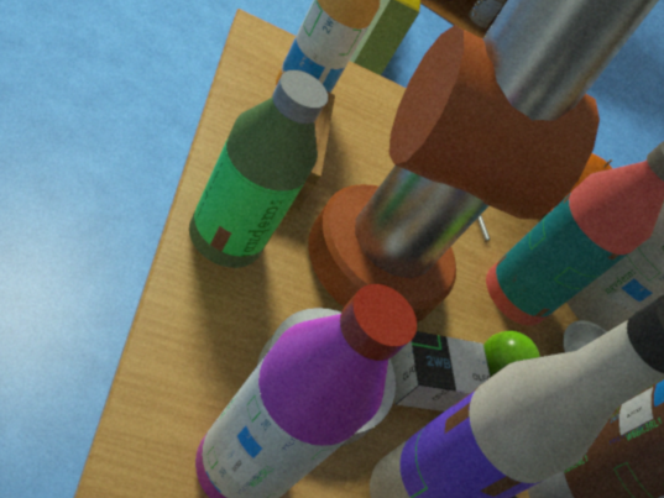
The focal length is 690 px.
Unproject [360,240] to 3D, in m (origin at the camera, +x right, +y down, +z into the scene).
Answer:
(0.021, -0.006, 0.517)

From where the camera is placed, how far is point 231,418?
354 mm

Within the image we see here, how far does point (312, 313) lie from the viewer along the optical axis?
0.47m

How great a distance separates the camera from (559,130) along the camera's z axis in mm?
412

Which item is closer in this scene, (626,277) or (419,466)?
(419,466)

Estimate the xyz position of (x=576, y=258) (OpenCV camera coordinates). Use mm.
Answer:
(190, 8, 534)

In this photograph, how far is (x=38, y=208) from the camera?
48.65 inches

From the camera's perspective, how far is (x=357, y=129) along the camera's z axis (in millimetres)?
660

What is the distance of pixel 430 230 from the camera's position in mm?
476

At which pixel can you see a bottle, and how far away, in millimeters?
(528, 422), 329 millimeters

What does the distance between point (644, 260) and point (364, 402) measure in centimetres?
37.5

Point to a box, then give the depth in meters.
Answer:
(438, 371), 0.481 meters

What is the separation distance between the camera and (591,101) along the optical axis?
1.420 feet

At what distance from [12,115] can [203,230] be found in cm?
101.9

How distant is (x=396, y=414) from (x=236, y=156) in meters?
0.21

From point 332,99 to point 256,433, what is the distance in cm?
34.4

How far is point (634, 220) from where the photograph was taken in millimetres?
503
